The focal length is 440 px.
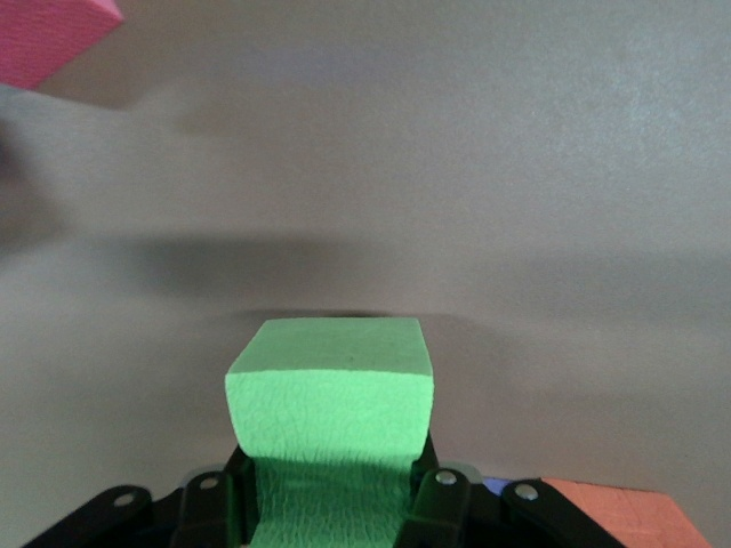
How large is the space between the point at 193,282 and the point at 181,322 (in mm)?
23

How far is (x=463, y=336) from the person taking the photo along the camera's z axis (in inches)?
8.36

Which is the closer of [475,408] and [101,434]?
[475,408]

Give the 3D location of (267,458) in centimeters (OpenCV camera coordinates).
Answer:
(-2.9, 5.3, 12.7)

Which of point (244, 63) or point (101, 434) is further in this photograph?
point (101, 434)

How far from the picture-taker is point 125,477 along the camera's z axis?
0.816 feet

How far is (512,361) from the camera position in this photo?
8.37 inches

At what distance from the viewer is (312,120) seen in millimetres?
199

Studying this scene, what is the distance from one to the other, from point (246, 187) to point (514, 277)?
0.434ft

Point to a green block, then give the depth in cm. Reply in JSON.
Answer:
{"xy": [331, 393], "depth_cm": 12.3}

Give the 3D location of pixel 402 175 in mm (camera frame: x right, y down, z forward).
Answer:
(16, -46, 200)

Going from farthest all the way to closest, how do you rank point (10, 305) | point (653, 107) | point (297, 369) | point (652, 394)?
point (10, 305) > point (652, 394) > point (653, 107) > point (297, 369)

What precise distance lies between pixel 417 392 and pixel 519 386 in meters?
0.11

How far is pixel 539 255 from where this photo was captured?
7.92 inches

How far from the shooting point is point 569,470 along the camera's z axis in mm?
221

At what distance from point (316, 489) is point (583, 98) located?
18.3 centimetres

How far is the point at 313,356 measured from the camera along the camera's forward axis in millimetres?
134

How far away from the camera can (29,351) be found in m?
0.24
